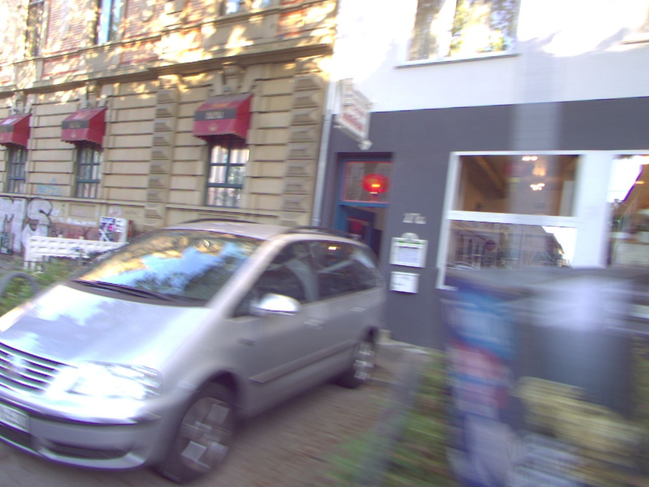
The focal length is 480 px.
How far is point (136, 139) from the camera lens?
11554 millimetres

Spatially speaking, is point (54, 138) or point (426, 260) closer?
point (426, 260)

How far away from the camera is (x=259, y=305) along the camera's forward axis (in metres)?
3.43

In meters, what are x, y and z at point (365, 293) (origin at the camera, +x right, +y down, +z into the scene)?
(0.46, 0.54, 5.38)

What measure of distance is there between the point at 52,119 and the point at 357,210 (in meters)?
9.64

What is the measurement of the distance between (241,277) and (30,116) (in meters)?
13.7

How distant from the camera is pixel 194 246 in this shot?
3878mm

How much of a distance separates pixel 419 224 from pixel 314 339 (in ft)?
14.9

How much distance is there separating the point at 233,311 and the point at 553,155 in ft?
6.90

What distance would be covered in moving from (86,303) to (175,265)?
2.41 ft

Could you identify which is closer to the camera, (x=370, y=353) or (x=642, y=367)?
(x=642, y=367)

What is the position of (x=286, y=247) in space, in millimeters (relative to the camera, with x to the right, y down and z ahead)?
(-318, 35, 3956)

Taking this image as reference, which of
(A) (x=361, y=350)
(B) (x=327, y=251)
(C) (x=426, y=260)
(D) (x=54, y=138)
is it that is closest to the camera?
(B) (x=327, y=251)

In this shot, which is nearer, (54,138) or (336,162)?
(336,162)

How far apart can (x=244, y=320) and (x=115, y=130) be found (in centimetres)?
1048

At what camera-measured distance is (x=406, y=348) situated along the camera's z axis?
310 inches

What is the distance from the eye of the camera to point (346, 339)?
477cm

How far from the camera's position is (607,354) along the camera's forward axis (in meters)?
1.56

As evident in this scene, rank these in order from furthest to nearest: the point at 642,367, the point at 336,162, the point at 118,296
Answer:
the point at 336,162 → the point at 118,296 → the point at 642,367

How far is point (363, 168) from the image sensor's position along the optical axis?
35.9 ft

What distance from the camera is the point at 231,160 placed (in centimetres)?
1020

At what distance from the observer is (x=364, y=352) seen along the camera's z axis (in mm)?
5556

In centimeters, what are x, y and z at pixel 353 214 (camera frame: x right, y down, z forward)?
(56, -54, 946)
